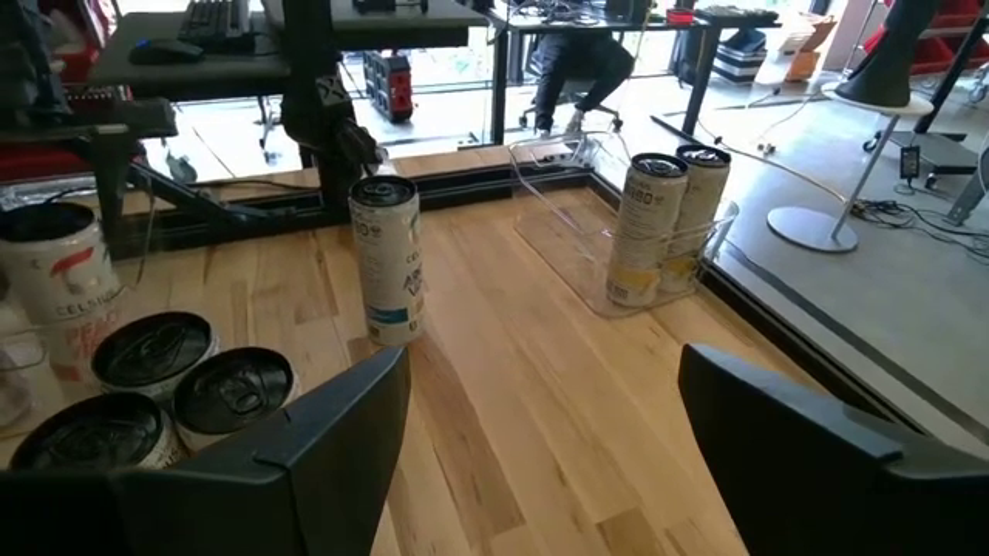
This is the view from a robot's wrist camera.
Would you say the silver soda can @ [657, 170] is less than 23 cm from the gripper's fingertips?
No
